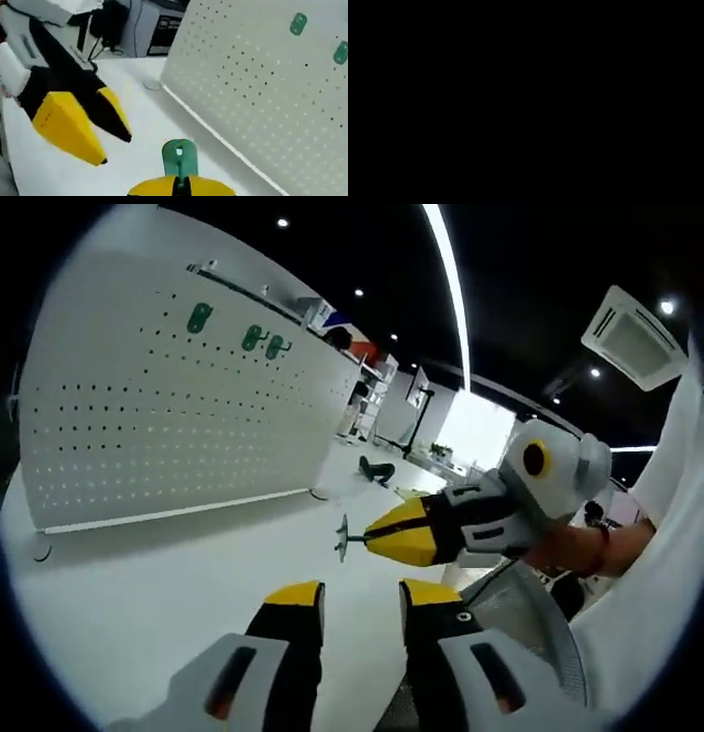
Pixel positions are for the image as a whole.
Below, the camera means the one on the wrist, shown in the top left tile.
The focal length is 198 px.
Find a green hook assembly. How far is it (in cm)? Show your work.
Position in the image: (178, 159)
Edge pixels: (163, 162), (197, 160)
Size in pixels = sqrt((197 - 163)**2 + (162 - 160)**2) = 34 px
Actual size ~ 2.5 cm
Depth = focal length * actual size / size in pixels = 198 * 2.5 / 34 = 14.6 cm
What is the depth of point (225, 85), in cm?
44.0
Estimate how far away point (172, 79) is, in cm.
54.8
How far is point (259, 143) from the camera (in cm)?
39.5
